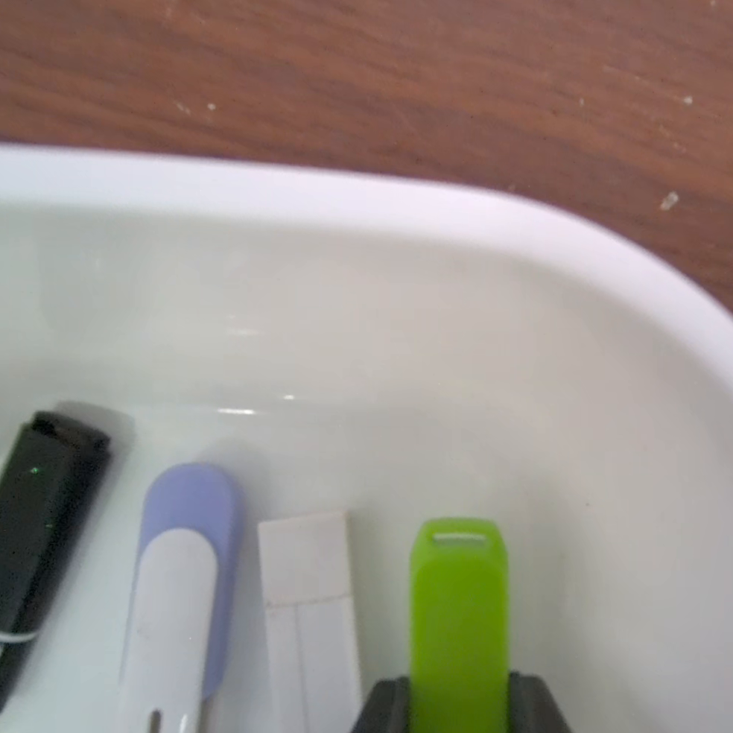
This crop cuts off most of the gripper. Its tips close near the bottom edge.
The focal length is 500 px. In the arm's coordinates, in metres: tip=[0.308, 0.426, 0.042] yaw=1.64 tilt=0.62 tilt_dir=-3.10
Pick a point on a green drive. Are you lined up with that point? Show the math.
Green drive: at (460, 609)
Going straight down, the gripper lands at: (440, 710)
Offset right in the image ≈ 0.002 m
Offset up in the image ≈ 0.020 m
Image right, in the arm's axes = (cos(yaw), sin(yaw)) = (cos(1.64), sin(1.64)) = (-0.069, 0.998)
Image up, in the arm's axes = (-sin(yaw), cos(yaw)) = (-0.998, -0.069)
Move = offset right × image right + offset up × image up = 0.002 × (-0.069, 0.998) + 0.020 × (-0.998, -0.069) = (-0.020, 0.001) m
Target = tip + move = (0.308, 0.426) + (-0.020, 0.001) = (0.288, 0.427) m
Length of the move = √((-0.020)² + 0.001²) = 0.02002 m
Lined up (within 0.02 m)? 0.02002 ≥ 0.02, so no
